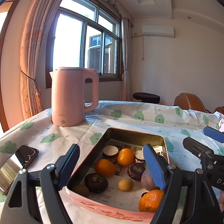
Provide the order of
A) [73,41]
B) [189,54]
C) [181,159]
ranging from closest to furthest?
[181,159] → [73,41] → [189,54]

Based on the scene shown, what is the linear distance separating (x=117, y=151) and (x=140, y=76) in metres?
2.566

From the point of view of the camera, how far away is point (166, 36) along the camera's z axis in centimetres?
180.1

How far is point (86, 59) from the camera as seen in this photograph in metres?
1.471

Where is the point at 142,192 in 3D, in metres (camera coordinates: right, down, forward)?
(0.054, 0.139, 0.138)

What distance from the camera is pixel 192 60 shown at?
67.46 inches

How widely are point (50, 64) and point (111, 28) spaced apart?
6.478 ft

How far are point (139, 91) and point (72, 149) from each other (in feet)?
8.751

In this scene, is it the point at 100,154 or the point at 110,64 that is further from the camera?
the point at 110,64

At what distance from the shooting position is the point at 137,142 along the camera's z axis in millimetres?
269

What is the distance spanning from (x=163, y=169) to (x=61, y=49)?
141.3cm

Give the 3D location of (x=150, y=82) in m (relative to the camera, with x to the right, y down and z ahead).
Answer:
(0.935, -0.738, 2.405)

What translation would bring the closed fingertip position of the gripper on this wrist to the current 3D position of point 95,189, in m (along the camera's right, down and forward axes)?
(-0.025, 0.079, 0.004)

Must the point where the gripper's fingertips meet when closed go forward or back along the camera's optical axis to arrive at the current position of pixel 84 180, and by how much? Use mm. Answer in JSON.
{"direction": "forward", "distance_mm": 21}

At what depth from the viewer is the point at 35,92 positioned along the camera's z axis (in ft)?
2.307

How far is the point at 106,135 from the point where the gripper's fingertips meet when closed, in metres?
0.145

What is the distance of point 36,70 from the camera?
0.671 meters

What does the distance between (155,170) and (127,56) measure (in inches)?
97.45

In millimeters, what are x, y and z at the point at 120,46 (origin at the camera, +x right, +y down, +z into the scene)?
(198, -1512, 2092)

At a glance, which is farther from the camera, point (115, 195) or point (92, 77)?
point (92, 77)

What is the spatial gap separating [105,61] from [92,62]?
379mm

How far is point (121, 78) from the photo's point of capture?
234.7 cm

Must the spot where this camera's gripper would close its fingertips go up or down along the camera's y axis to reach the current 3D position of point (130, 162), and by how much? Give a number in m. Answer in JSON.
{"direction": "down", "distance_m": 0.057}

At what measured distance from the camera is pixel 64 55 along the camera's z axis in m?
1.087

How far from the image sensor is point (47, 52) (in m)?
0.792

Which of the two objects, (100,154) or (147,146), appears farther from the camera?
(100,154)

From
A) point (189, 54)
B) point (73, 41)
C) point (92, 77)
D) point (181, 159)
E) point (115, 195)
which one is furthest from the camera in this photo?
point (189, 54)
